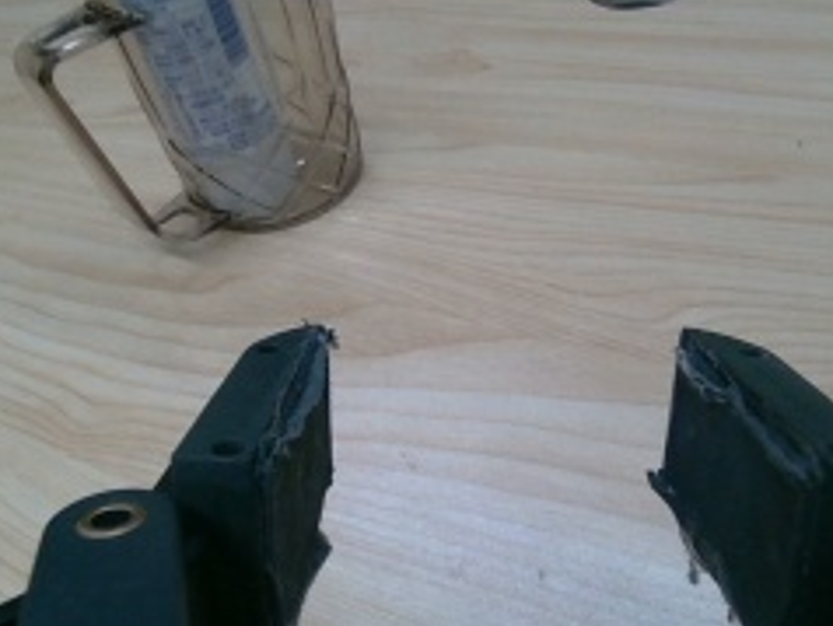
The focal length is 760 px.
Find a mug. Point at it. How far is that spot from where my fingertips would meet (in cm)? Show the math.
Where the fingertips would meet: at (499, 404), depth ≈ 11.2 cm
Mug: at (211, 12), depth ≈ 22.7 cm
Forward = object depth - fingertip depth = 22.7 - 11.2 = 11.5 cm
Right of the fingertips ≈ -7.7 cm
Down from the fingertips ≈ -11.1 cm
Total distance = √(forward² + right² + down²) = √(11.5² + (-7.7)² + (-11.1)²) = 17.7 cm
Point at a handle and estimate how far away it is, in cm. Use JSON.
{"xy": [92, 22], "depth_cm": 23.2}
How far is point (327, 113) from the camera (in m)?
0.269
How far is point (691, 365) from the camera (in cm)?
9.7
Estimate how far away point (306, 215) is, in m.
0.288
